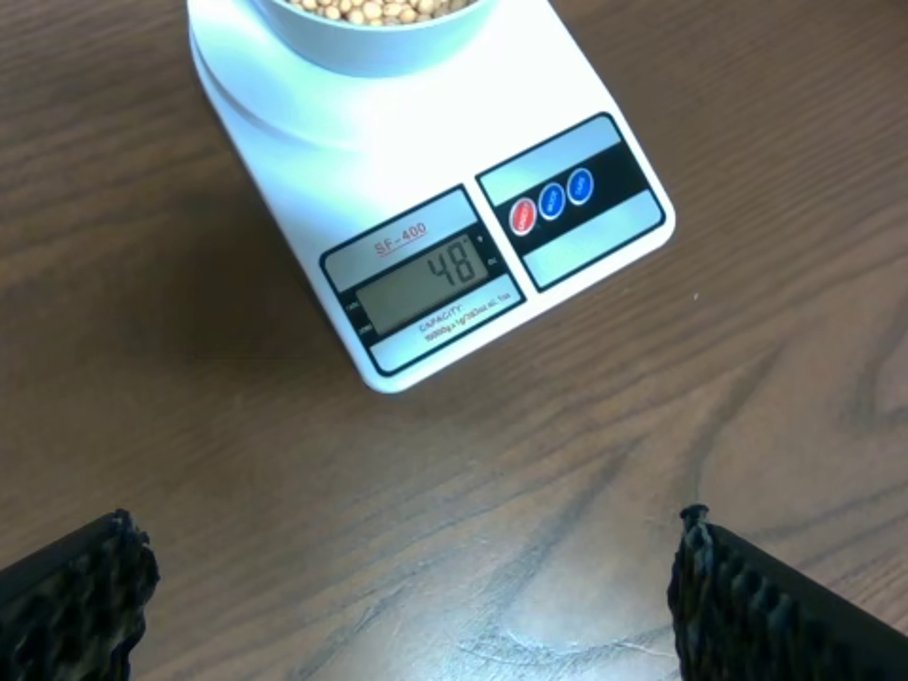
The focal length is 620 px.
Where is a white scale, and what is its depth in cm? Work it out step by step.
Location: (456, 180)
Opposite edges: (271, 210), (573, 42)
Apparent size = √((573 - 271)² + (210 - 42)²) = 346 px
True size ≈ 15.1 cm
Depth = focal length · true size / apparent size = 620 · 15.1 / 346 = 27.1 cm
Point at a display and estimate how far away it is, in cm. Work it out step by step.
Location: (447, 271)
Opposite edges: (367, 312), (477, 254)
Apparent size = √((477 - 367)² + (312 - 254)²) = 124 px
True size ≈ 5.1 cm
Depth = focal length · true size / apparent size = 620 · 5.1 / 124 = 25.5 cm
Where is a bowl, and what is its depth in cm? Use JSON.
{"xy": [364, 50], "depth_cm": 20.7}
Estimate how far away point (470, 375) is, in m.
0.26
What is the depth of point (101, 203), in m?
0.26
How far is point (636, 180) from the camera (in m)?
0.26
